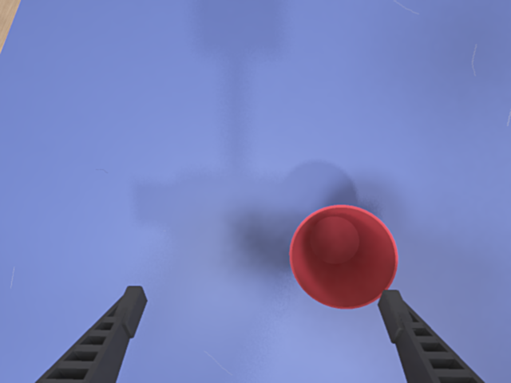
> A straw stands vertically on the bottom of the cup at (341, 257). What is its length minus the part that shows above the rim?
5 cm
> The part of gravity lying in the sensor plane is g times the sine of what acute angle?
11 degrees
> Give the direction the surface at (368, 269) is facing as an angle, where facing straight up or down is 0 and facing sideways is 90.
79 degrees
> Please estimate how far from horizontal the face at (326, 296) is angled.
84 degrees
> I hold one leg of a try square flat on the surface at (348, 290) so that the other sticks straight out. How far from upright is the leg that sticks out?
81 degrees
